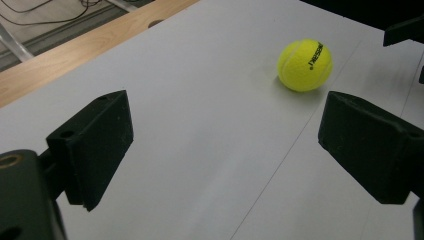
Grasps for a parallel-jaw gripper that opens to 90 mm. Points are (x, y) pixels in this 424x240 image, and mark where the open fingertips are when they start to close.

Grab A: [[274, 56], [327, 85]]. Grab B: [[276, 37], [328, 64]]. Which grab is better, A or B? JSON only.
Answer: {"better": "A", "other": "slips"}

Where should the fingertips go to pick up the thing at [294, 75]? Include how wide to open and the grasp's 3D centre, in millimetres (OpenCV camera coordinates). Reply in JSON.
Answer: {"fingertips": [[270, 56], [337, 82]], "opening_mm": 90, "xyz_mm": [117, -66, 279]}

